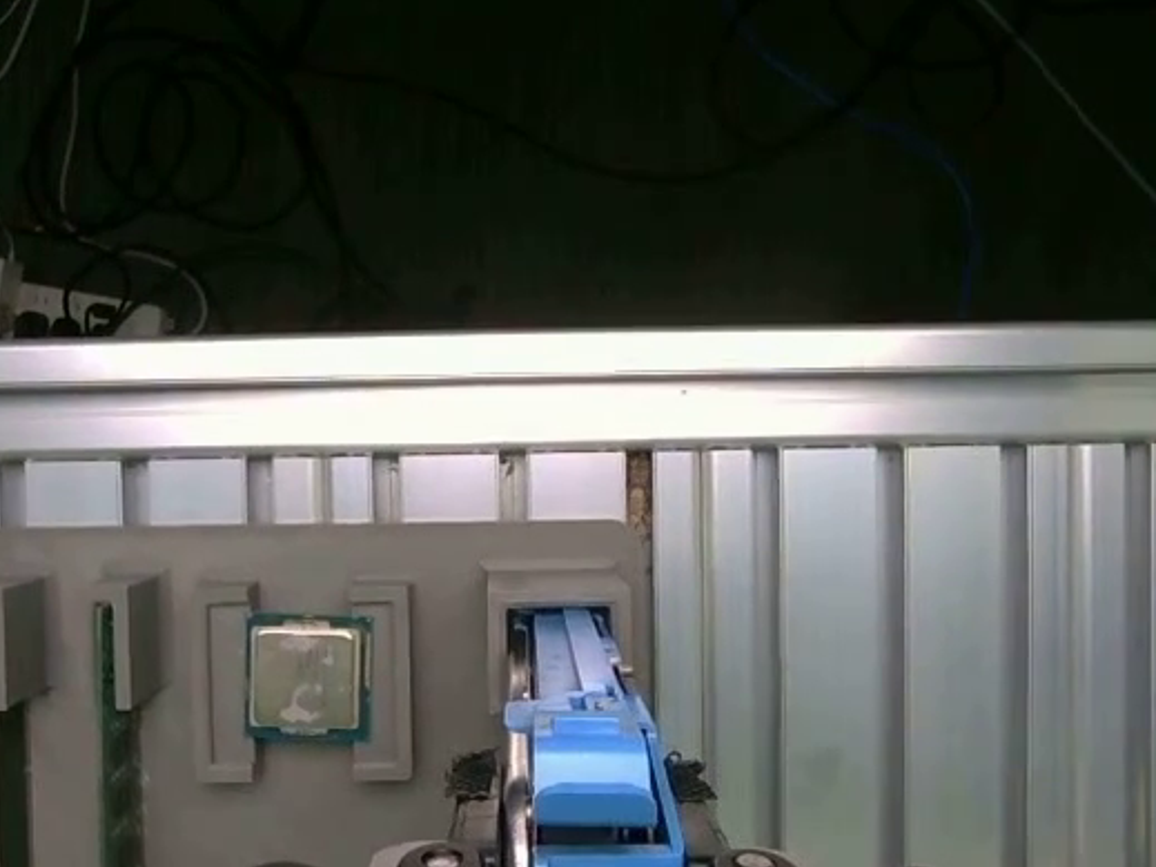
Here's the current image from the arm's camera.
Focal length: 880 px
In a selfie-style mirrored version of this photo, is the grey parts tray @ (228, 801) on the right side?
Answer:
yes
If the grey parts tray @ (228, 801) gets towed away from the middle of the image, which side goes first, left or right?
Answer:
left
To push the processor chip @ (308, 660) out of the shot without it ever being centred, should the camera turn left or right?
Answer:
right
